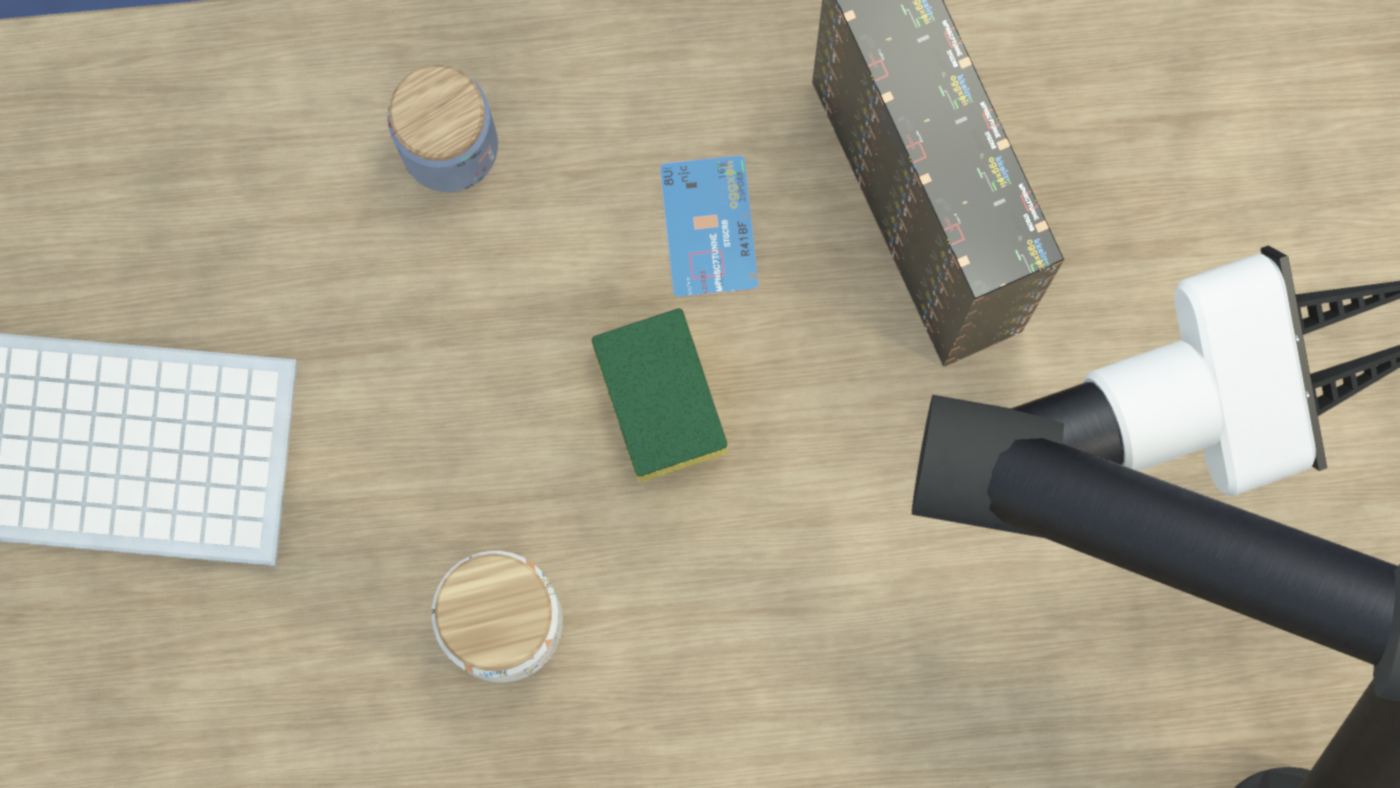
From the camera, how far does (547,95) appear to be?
2.350 m

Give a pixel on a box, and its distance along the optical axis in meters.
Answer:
(935, 169), 2.051 meters

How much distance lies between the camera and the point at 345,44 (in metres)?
2.354

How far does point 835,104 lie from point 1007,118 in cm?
13.2

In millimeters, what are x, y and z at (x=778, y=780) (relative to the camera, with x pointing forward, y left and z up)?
(2295, -49, -241)

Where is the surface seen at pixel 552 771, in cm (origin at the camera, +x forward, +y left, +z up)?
(229.7, 9.2, -23.5)

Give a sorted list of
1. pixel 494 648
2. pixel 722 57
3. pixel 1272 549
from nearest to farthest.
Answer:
pixel 1272 549, pixel 494 648, pixel 722 57

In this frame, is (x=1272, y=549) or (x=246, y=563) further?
(x=246, y=563)

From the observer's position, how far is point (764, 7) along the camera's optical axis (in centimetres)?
235.6

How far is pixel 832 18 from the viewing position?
2.112 meters

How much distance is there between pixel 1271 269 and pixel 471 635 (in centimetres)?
53.4

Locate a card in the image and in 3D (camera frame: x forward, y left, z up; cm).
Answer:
(709, 226), at (233.8, -0.6, 10.6)

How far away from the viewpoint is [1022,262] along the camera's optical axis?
2044 millimetres

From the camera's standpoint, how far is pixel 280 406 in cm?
231.2

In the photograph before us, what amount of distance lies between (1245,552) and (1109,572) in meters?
0.435

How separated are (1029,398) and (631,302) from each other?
10.18 inches

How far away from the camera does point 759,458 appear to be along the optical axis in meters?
2.320

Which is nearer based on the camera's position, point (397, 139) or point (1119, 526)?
point (1119, 526)

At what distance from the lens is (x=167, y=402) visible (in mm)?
2309
